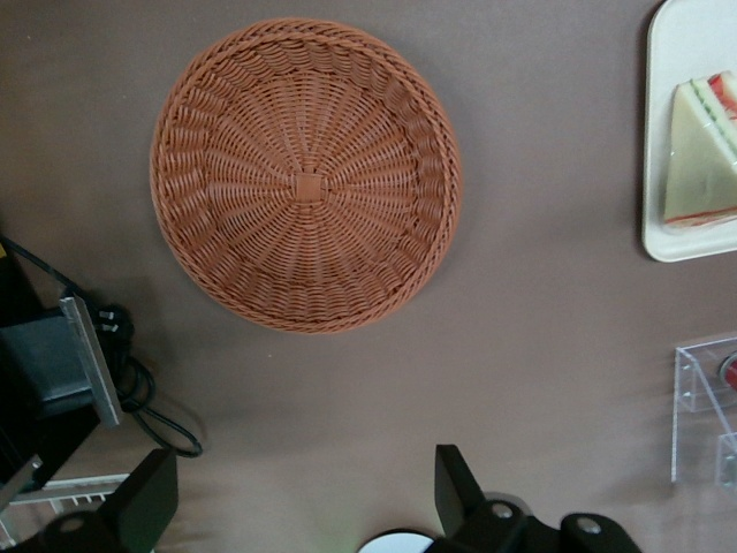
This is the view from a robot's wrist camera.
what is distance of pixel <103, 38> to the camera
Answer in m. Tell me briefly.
Roughly 0.420 m.
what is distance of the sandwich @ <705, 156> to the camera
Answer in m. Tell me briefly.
Roughly 0.417 m.
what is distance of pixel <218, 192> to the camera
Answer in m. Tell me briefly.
Roughly 0.459 m.
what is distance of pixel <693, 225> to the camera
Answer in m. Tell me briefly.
Roughly 0.457 m.
